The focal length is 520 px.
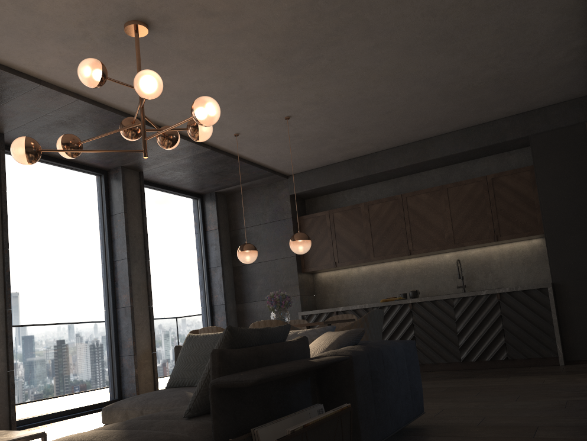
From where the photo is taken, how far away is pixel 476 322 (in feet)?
21.0

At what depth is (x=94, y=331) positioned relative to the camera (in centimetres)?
622

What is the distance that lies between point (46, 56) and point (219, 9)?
1478mm

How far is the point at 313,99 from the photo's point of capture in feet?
18.2

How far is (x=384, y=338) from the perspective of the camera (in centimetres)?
696

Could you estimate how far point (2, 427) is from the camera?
4773mm

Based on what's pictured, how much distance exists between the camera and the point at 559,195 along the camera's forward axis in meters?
6.20

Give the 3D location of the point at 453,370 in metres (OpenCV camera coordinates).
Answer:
(2.02, 1.89, 6.46)

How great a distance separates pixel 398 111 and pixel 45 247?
4.30 metres

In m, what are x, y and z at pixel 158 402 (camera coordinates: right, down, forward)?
(-0.89, 1.19, 3.34)

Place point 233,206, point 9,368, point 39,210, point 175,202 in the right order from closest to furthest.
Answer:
point 9,368, point 39,210, point 175,202, point 233,206

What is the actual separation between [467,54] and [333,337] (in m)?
3.14

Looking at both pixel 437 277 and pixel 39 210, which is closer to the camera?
pixel 39 210

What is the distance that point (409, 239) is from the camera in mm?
7188

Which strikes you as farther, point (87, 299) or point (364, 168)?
point (364, 168)

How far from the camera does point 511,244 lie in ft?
22.5

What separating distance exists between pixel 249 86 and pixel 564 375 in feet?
13.7

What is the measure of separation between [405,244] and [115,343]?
13.2ft

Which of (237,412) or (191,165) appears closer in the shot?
(237,412)

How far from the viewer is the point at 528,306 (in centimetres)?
613

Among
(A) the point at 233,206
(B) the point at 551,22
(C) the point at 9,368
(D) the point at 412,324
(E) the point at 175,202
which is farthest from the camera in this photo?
(A) the point at 233,206

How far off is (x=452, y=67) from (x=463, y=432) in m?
3.48

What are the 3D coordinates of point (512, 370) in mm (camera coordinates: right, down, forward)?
(2499, 1712, 5844)
